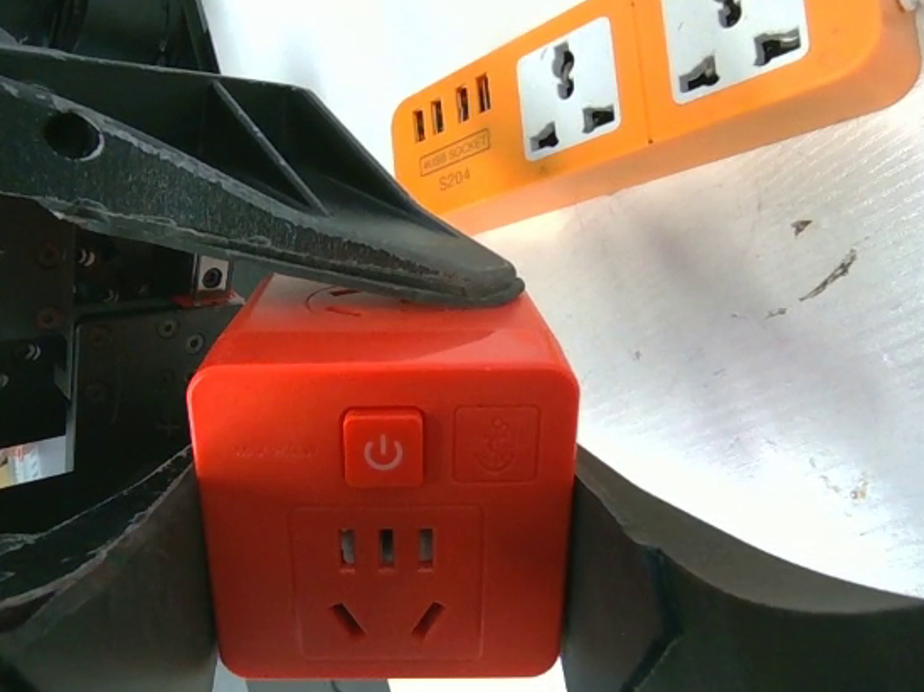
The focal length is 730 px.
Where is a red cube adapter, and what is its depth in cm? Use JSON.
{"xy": [384, 406], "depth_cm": 10.2}
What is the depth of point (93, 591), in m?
0.070
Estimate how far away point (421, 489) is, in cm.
10.5
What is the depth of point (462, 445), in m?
0.103
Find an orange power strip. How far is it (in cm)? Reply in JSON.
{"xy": [746, 44], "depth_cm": 17.5}
